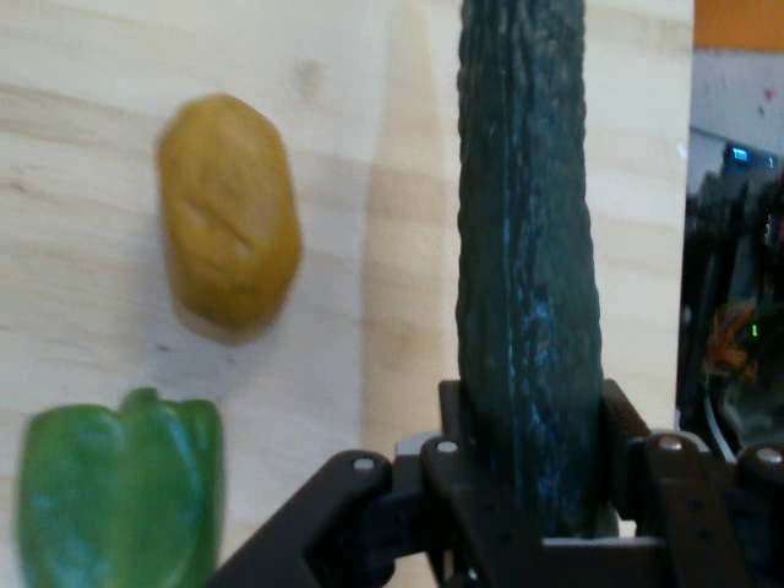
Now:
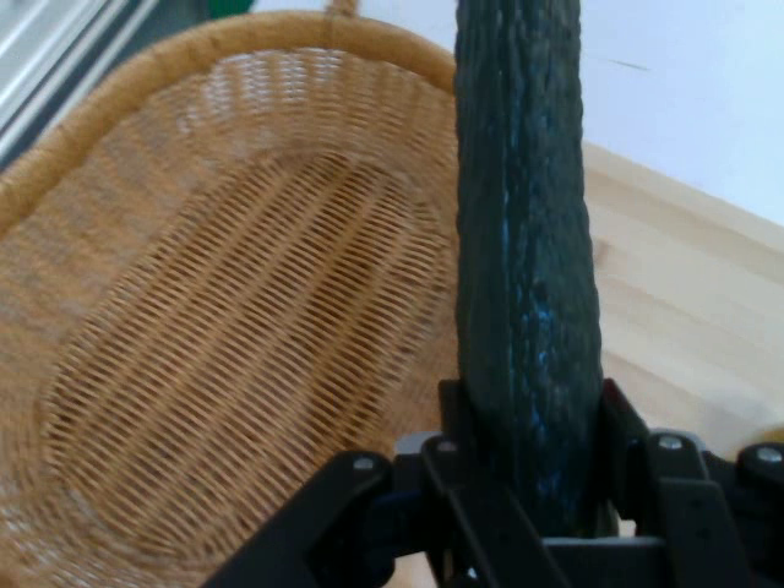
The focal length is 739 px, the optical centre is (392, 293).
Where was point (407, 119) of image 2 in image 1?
out of view
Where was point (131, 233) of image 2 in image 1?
out of view
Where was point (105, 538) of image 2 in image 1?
out of view
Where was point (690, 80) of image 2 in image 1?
out of view
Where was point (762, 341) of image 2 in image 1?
[220, 37]
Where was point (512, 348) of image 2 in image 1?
moved
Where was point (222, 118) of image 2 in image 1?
out of view
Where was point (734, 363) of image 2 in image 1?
[188, 69]
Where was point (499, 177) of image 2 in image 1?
moved
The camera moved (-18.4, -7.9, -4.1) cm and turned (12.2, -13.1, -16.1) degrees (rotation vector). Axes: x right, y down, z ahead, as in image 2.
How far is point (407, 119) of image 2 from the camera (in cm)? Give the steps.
Same point in image 1: out of view, so can't triangulate
Estimated depth ≈ 47.3 cm
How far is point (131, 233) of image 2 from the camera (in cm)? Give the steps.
Same point in image 1: out of view, so can't triangulate
Estimated depth ≈ 44.1 cm
